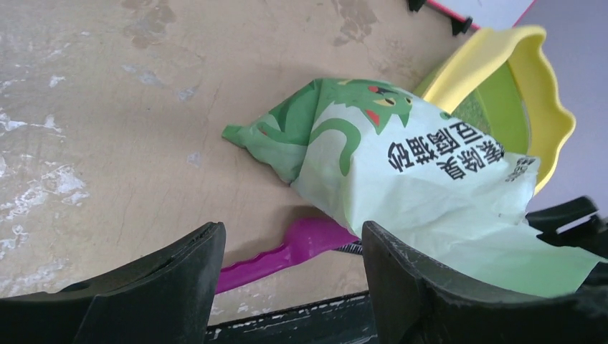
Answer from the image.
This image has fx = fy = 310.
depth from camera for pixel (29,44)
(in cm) 25.6 cm
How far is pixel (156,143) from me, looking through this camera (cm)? 30.8 cm
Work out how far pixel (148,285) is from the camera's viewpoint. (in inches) 3.0 in
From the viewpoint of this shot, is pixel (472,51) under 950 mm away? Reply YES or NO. YES
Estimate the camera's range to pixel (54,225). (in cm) 26.0 cm
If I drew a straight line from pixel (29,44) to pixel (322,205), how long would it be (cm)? 28.6 cm
